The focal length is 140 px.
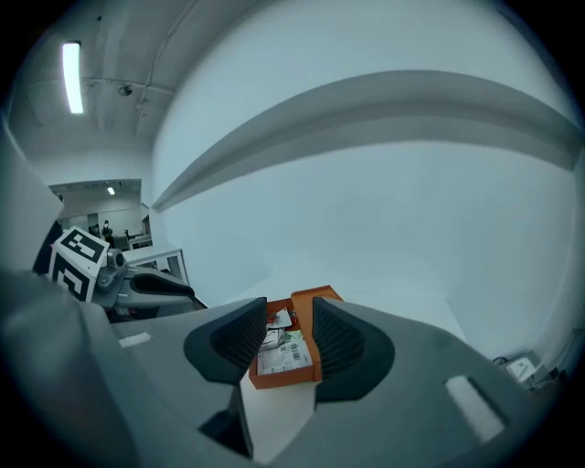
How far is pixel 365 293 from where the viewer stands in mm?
493

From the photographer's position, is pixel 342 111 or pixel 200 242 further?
pixel 200 242

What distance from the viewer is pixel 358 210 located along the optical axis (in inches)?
18.70

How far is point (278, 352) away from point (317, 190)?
0.553m

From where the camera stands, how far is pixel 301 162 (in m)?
0.560

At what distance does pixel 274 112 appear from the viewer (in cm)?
43.9

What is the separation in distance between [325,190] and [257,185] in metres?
0.375

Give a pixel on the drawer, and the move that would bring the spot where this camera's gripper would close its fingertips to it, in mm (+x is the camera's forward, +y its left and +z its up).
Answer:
(280,355), offset (158, 24, -240)

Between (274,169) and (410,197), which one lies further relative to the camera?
(274,169)

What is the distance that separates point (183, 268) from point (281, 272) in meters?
1.607

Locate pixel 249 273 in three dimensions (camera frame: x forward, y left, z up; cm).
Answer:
(81.7, 26.7, -25.8)

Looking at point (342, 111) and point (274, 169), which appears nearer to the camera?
point (342, 111)

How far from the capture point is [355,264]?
50.8 centimetres

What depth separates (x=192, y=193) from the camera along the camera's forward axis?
1.148 m

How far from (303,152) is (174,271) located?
2547 mm

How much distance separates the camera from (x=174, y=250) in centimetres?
142.9

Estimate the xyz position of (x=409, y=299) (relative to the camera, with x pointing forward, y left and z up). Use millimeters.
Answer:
(402, -441, -255)

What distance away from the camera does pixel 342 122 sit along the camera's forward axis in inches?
17.33
